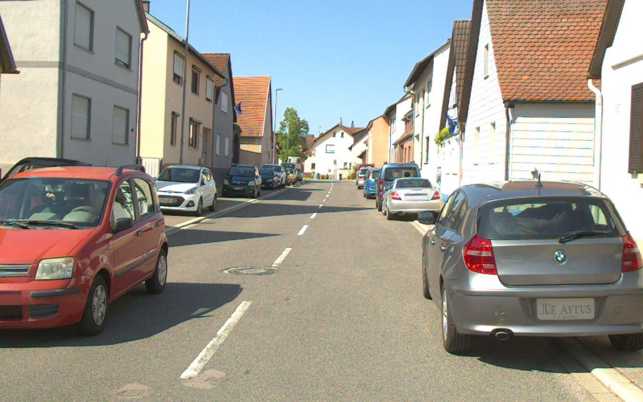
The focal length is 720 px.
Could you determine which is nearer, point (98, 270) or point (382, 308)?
point (98, 270)

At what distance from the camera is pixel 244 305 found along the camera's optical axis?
845cm

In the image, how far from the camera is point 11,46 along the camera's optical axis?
21.4m

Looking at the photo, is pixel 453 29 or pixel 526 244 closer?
pixel 526 244

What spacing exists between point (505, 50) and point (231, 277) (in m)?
12.6

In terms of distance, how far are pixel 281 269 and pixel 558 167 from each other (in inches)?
395

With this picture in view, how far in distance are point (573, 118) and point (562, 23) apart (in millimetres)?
3363

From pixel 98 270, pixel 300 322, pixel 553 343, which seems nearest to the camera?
pixel 553 343

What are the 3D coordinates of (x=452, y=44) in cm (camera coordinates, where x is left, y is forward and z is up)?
(-566, 3078, 643)

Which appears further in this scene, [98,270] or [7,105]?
[7,105]

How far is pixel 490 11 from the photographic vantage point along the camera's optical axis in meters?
21.1

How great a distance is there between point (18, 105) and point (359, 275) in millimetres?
14647

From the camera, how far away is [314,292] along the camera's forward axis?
939 centimetres

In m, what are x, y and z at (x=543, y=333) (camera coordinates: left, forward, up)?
(-1.71, 5.58, -0.97)

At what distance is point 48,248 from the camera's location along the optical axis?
6.94 m

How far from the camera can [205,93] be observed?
4301 cm

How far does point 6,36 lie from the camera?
56.7 feet

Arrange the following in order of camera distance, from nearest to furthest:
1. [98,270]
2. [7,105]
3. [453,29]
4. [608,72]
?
[98,270] → [608,72] → [7,105] → [453,29]

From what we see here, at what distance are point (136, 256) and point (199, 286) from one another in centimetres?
194

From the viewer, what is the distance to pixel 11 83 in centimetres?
2145

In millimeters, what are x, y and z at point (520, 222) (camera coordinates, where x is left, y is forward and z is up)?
(-1615, 5845, -166)

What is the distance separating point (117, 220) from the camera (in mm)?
8439

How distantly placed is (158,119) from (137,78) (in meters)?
4.89
